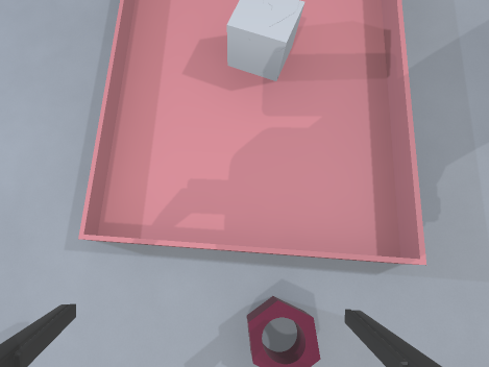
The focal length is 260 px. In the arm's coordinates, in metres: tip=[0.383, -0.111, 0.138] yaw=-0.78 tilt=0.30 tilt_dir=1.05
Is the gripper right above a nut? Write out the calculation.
Nut: at (291, 357)
Where the gripper would land: (216, 295)
Error right in the image ≈ 0.039 m
Error up in the image ≈ -0.027 m
Image right, in the arm's axes = (cos(yaw), sin(yaw)) = (cos(-0.78), sin(-0.78)) = (0.711, -0.703)
Image up, in the arm's axes = (-sin(yaw), cos(yaw)) = (0.703, 0.711)
Move = error right × image right + error up × image up = 0.039 × (0.711, -0.703) + (-0.027) × (0.703, 0.711) = (0.009, -0.047) m
New position = tip + move = (0.383, -0.111) + (0.009, -0.047) = (0.392, -0.158) m
Distance to move = √(0.009² + (-0.047)²) = 0.048 m
Lined up (within 0.02 m)? 0.048 ≥ 0.02, so no
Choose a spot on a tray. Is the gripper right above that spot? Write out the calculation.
Tray: at (251, 130)
Where the gripper would land: (216, 295)
Error right in the image ≈ 0.022 m
Error up in the image ≈ 0.101 m
Image right, in the arm's axes = (cos(yaw), sin(yaw)) = (cos(-0.78), sin(-0.78)) = (0.711, -0.703)
Image up, in the arm's axes = (-sin(yaw), cos(yaw)) = (0.703, 0.711)
Move = error right × image right + error up × image up = 0.022 × (0.711, -0.703) + 0.101 × (0.703, 0.711) = (0.087, 0.056) m
New position = tip + move = (0.383, -0.111) + (0.087, 0.056) = (0.470, -0.055) m
Distance to move = √(0.087² + 0.056²) = 0.103 m
Lined up (within 0.02 m)? 0.103 ≥ 0.02, so no
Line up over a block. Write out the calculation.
Block: at (262, 32)
Where the gripper would land: (216, 295)
Error right in the image ≈ 0.026 m
Error up in the image ≈ 0.143 m
Image right, in the arm's axes = (cos(yaw), sin(yaw)) = (cos(-0.78), sin(-0.78)) = (0.711, -0.703)
Image up, in the arm's axes = (-sin(yaw), cos(yaw)) = (0.703, 0.711)
Move = error right × image right + error up × image up = 0.026 × (0.711, -0.703) + 0.143 × (0.703, 0.711) = (0.119, 0.083) m
New position = tip + move = (0.383, -0.111) + (0.119, 0.083) = (0.502, -0.028) m
Distance to move = √(0.119² + 0.083²) = 0.145 m
Lined up before the move (within 0.02 m)? 0.145 ≥ 0.02, so no
